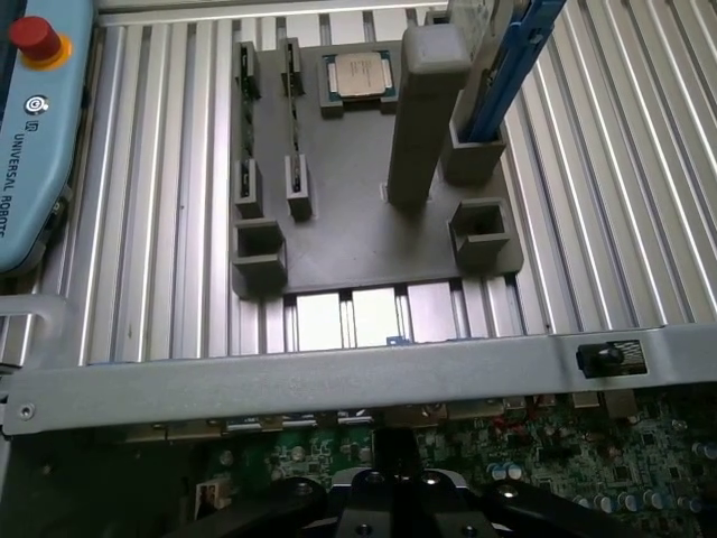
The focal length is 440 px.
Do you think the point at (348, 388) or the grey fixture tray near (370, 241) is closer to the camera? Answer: point at (348, 388)
